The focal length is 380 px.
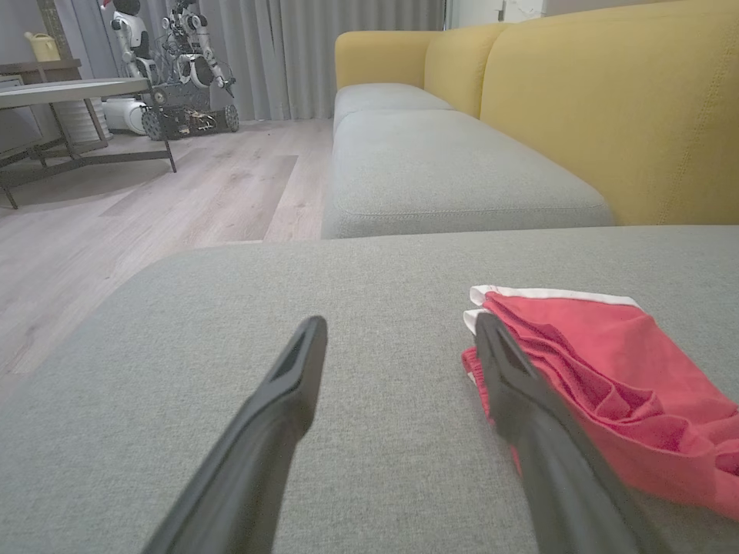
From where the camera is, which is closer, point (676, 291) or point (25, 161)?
point (676, 291)

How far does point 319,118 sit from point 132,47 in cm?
150.4

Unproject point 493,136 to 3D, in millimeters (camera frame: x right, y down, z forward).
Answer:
(354, -400, 1059)

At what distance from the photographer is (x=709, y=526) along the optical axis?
0.17 m

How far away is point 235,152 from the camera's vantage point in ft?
8.33

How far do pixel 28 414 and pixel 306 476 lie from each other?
226mm

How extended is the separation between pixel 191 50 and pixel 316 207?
2.25m

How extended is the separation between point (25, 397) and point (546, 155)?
3.720 feet

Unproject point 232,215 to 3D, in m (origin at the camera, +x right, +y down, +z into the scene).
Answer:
(-0.554, -0.252, 1.591)

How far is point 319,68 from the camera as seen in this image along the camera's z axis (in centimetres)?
346.3

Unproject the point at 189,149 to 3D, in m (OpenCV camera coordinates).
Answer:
(-1.197, -0.852, 2.629)

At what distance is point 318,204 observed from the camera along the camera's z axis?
5.488 ft

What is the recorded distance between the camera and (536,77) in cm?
108.1

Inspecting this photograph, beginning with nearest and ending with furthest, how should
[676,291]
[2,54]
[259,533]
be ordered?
[259,533]
[676,291]
[2,54]

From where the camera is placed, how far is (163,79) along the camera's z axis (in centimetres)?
311.0

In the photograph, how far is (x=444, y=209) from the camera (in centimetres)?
67.2

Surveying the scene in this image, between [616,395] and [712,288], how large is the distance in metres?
0.30

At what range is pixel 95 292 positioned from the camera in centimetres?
111.8

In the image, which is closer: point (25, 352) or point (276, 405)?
point (276, 405)

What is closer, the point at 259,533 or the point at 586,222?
the point at 259,533

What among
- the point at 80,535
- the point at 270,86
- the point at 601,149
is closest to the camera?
the point at 80,535

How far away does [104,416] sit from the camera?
0.27 m

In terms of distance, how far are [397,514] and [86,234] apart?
5.564 ft
